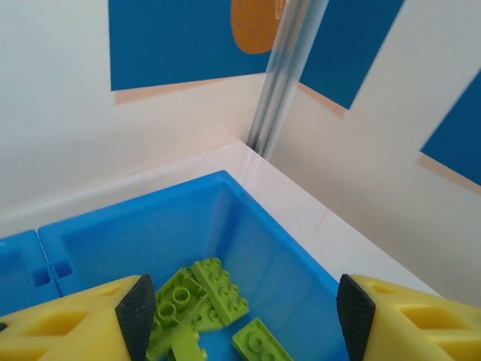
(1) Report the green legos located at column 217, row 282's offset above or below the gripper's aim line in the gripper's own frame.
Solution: Down: 13.9 centimeters.
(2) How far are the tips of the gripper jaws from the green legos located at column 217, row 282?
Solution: 20.1 centimeters.
